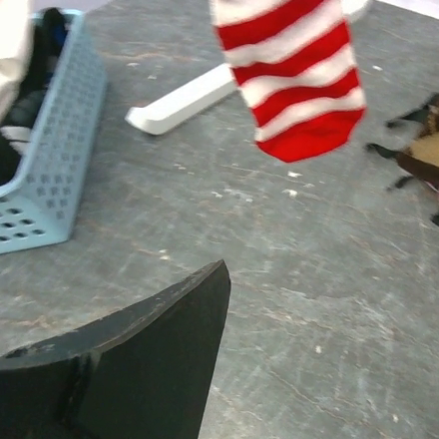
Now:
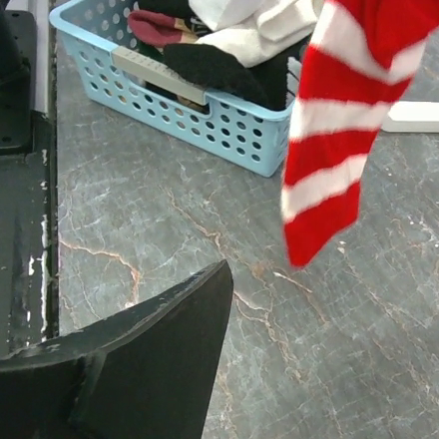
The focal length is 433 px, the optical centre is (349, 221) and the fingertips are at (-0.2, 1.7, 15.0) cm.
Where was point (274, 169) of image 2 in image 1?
[68, 229]
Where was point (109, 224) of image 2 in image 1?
out of view
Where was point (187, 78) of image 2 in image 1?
out of view
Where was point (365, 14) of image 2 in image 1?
out of view
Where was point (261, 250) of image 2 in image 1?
[90, 304]
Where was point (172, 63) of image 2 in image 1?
out of view
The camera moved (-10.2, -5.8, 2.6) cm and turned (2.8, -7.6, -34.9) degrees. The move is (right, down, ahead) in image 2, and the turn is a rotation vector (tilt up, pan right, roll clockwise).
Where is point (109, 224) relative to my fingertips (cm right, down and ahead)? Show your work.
Same point in image 1: out of view, so can't triangulate
Depth ≈ 33.3 cm
Right of the camera ≈ -18.6 cm
Down from the camera ≈ 0.3 cm
From the fingertips = (right, down, depth) - fingertips = (-18.6, 0.3, 33.3) - (-0.2, 1.7, 15.0) = (-18.4, -1.4, 18.3) cm
Would closing now pinch that exact spot? no
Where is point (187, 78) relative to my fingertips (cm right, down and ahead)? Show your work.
Same point in image 1: out of view, so can't triangulate
Depth ≈ 31.0 cm
Right of the camera = (x - centre x) × depth / focal length = (187 - 349) × 31.0 / 433 = -11.6 cm
Down from the camera = (y - centre y) × depth / focal length = (78 - 221) × 31.0 / 433 = -10.2 cm
From the fingertips = (right, down, depth) - fingertips = (-11.6, -10.2, 31.0) - (-0.2, 1.7, 15.0) = (-11.4, -11.9, 16.0) cm
Would closing now pinch that exact spot? no
